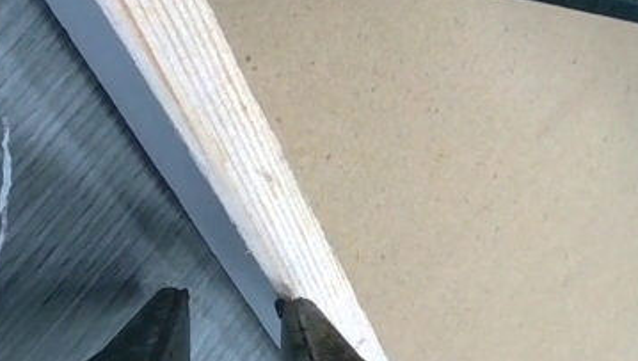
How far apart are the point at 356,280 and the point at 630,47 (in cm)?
11.5

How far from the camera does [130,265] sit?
0.468 feet

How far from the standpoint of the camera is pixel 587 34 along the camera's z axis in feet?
0.701

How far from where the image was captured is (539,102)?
20.5cm

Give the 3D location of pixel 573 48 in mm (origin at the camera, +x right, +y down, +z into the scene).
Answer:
(66, -34, 210)

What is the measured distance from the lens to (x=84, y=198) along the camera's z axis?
13.1 centimetres

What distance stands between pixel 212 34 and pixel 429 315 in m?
0.120

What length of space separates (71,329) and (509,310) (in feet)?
0.470

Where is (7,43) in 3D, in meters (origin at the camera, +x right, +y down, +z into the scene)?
(-0.047, -0.021, 0.113)

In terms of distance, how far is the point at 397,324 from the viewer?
0.200 meters

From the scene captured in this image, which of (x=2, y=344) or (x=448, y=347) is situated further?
(x=448, y=347)

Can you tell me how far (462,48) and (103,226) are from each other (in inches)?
3.52

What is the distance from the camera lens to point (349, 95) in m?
0.155

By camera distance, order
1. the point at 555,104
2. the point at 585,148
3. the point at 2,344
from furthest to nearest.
the point at 585,148, the point at 555,104, the point at 2,344

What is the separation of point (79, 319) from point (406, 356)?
0.101 meters

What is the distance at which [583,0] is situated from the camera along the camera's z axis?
10.4 centimetres

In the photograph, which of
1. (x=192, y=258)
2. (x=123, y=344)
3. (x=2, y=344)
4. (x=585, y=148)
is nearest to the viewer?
(x=123, y=344)

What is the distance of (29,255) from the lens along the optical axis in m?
0.127

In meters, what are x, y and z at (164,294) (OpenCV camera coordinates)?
(-0.028, 0.021, 0.136)

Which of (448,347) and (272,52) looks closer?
(272,52)

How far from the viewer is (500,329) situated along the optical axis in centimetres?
23.7

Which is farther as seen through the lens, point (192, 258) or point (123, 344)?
point (192, 258)

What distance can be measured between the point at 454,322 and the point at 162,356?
0.424 feet
